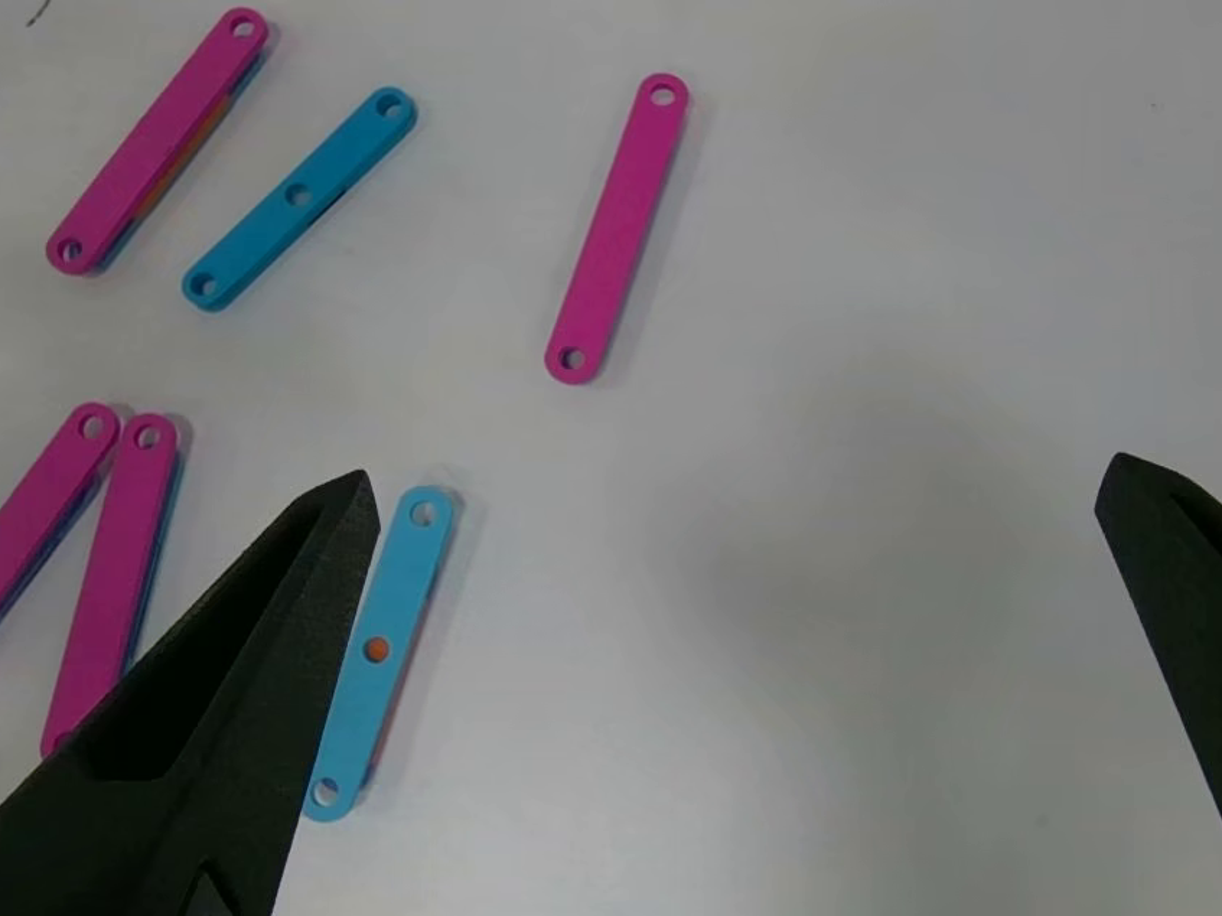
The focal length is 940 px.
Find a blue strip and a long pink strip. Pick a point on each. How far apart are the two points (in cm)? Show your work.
Blue strip: at (367, 134), depth: about 36.8 cm
Long pink strip: at (123, 545), depth: about 33.6 cm
Offset across the image: about 17.9 cm
Depth offset = 36.8 - 33.6 = 3.2 cm
Total distance = sqrt(offset across the image^2 + depth offset^2) = sqrt(17.9^2 + 3.2^2) = 18.2 cm
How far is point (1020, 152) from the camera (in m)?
0.367
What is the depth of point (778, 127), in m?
0.372
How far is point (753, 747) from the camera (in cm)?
32.5
